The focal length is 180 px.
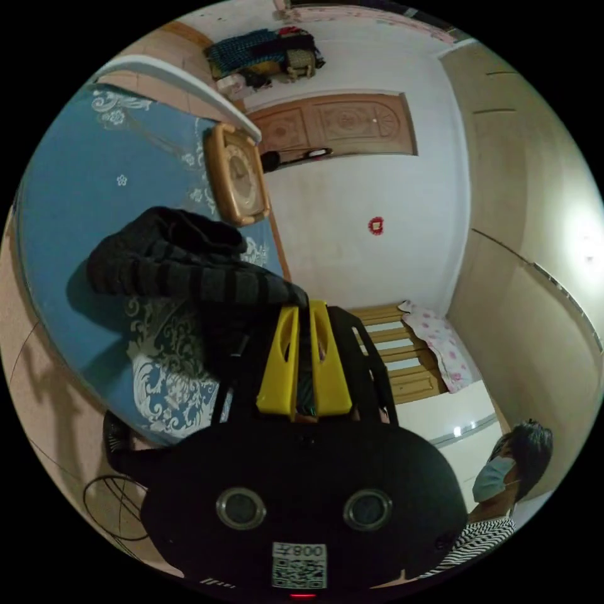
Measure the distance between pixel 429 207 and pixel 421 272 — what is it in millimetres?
1200

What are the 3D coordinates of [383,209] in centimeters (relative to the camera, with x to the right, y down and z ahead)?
(121.4, -150.0, 228.8)

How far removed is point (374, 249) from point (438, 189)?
1.53m

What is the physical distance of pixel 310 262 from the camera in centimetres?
296.7

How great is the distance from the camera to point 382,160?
1.84m

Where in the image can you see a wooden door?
(340, 123)

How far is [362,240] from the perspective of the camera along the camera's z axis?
263.4 cm

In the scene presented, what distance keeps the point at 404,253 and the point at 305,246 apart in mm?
1713

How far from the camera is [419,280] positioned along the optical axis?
296.4cm

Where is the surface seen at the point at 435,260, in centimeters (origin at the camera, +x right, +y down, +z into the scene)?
(242.4, -87.0, 266.6)

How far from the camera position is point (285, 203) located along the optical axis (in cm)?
236.0

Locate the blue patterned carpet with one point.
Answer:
(94, 189)

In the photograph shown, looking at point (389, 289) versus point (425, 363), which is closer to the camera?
point (425, 363)

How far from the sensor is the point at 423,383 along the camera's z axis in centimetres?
202.8

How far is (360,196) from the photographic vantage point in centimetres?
222.2

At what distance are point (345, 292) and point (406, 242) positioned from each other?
4.714ft

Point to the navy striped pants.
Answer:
(189, 264)

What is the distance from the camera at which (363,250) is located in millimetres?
2735
